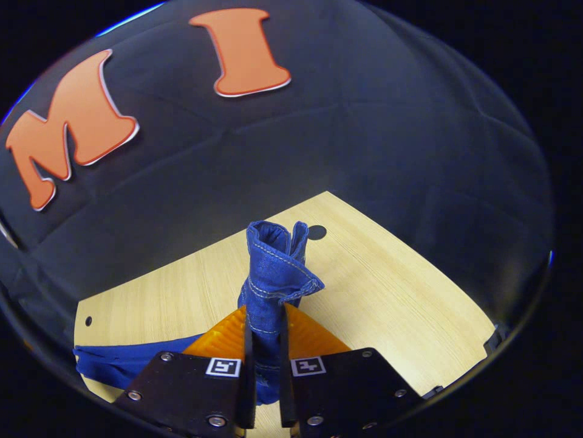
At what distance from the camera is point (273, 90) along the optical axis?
33.2cm

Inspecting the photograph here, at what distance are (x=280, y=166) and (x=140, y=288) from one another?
604 millimetres

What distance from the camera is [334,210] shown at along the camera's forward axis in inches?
22.95

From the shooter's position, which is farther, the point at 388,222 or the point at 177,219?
the point at 388,222

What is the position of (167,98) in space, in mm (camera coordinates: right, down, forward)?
(-214, -259, 240)

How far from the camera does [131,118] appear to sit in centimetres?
22.3

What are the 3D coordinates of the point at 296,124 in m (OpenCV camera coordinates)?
(0.019, -0.256, 0.419)

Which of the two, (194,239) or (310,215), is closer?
(194,239)

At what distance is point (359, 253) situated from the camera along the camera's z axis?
16.91 inches

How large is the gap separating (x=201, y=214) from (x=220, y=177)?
0.124 metres

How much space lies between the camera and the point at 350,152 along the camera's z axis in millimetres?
565

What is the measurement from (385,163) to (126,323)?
1.001m

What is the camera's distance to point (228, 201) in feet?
1.572

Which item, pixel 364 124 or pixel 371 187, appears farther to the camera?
pixel 371 187

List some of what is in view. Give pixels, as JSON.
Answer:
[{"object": "jeans", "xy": [276, 261]}]

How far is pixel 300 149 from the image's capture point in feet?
1.573

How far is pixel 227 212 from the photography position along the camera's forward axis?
503 millimetres

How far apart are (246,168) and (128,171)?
27.5cm
